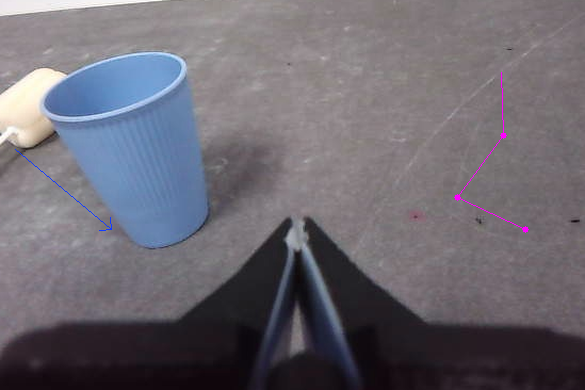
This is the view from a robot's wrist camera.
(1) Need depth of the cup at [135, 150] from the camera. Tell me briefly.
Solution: Somewhere near 0.26 meters.
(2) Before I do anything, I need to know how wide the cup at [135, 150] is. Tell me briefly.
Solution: The cup at [135, 150]: about 0.07 meters.
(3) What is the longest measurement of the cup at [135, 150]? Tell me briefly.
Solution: Looks like 0.12 meters.
